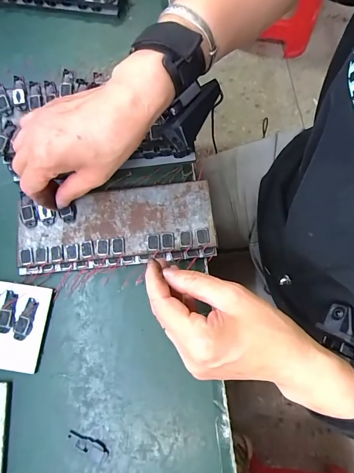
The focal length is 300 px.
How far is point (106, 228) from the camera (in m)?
0.306
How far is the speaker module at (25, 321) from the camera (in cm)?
29.7
